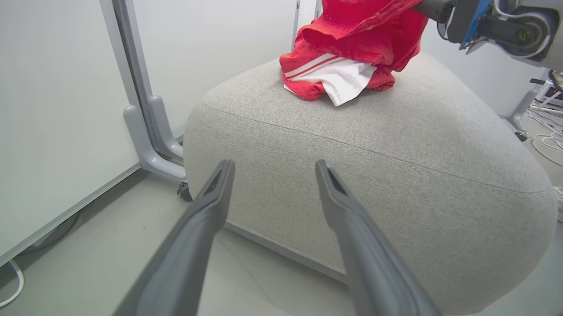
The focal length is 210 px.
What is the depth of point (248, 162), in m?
0.318
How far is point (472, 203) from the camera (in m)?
0.228
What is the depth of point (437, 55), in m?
1.095
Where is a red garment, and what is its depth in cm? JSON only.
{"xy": [366, 31], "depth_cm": 30.8}
